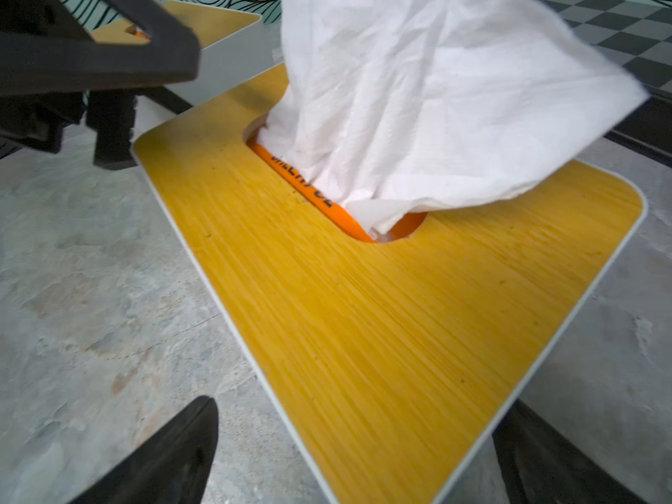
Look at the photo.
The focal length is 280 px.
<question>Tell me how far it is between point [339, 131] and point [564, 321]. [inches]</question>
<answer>approx 3.9 in</answer>
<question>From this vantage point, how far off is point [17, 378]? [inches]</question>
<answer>It's 8.1 in away.</answer>
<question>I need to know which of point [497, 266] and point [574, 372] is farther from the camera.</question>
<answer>Point [574, 372] is more distant.</answer>
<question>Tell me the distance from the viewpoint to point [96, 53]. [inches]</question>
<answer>Roughly 4.0 in from the viewpoint.</answer>
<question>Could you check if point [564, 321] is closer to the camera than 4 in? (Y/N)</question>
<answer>Y</answer>
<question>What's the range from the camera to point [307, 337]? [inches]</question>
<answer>Its depth is about 3.5 in.</answer>
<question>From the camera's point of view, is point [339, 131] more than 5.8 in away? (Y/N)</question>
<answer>N</answer>
